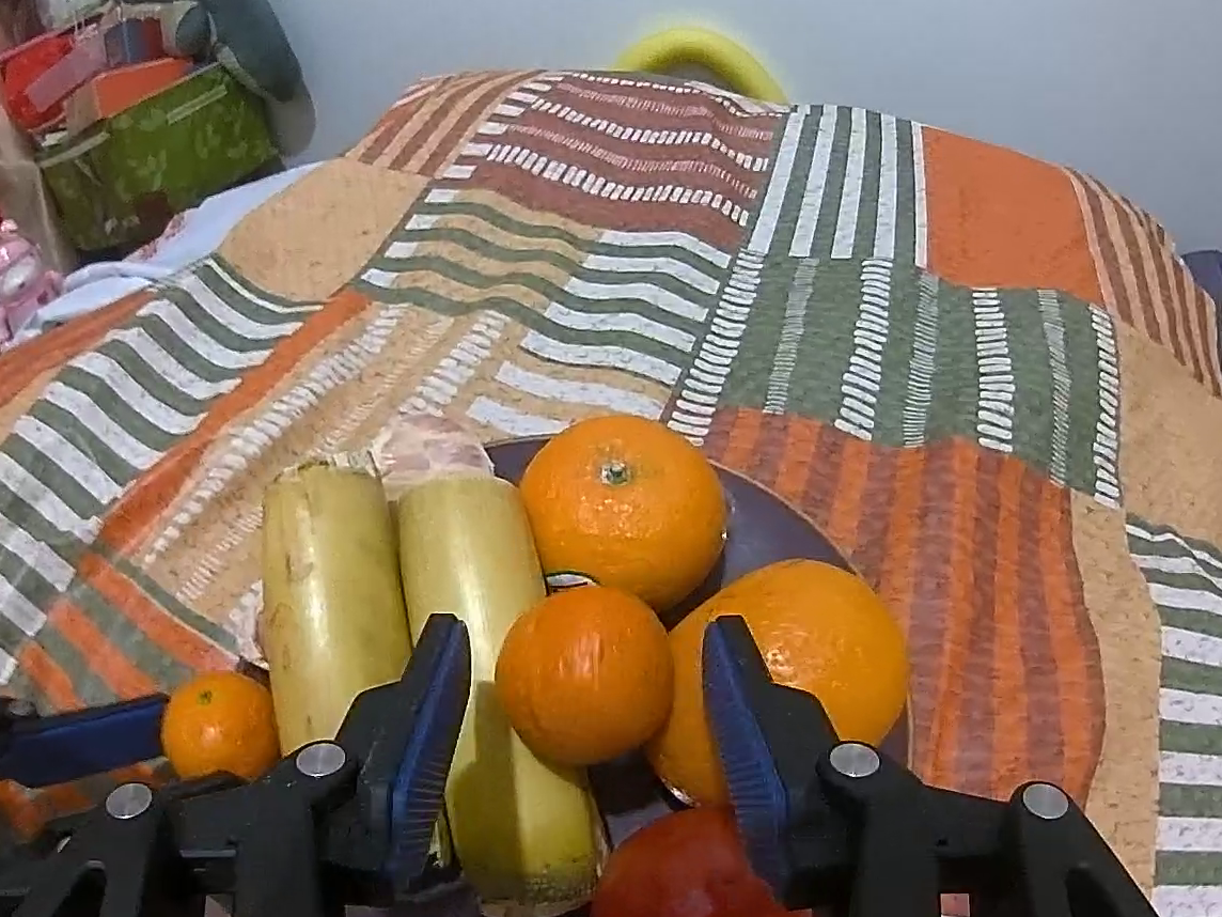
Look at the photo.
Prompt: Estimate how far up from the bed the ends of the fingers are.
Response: ~0.058 m.

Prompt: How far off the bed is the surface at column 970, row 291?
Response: ~0.016 m.

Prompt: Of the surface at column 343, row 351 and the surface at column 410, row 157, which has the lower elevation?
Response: The surface at column 343, row 351.

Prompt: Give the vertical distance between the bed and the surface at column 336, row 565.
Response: ~0.055 m.

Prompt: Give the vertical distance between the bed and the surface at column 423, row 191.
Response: ~0.015 m.

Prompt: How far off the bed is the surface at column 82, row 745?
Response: ~0.048 m.

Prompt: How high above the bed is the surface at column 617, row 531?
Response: ~0.038 m.

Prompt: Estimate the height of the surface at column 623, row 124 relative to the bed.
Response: ~0.029 m.

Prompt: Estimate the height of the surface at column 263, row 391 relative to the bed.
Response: ~0.000 m.

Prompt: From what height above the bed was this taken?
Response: ~0.178 m.

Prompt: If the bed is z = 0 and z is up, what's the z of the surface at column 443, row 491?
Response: ~0.052 m.

